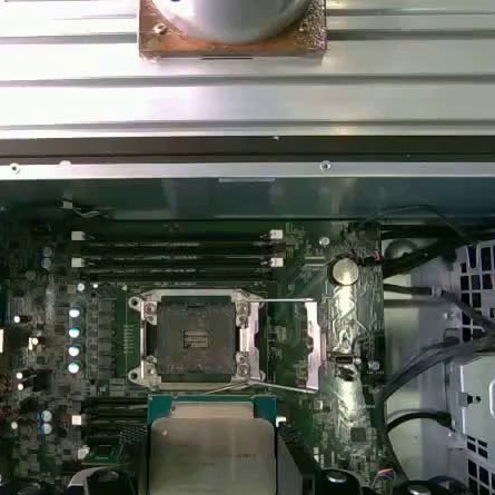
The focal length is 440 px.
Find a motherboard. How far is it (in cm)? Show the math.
Location: (117, 312)
Opposite edges: (3, 349), (383, 342)
Apparent size = √((383 - 3)² + (349 - 342)²) = 380 px
Physical size ≈ 28.2 cm
Depth = focal length · physical size / apparent size = 440 · 28.2 / 380 = 32.7 cm
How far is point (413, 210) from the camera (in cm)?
31.3
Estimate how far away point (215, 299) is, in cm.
33.6
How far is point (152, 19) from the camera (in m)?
0.36
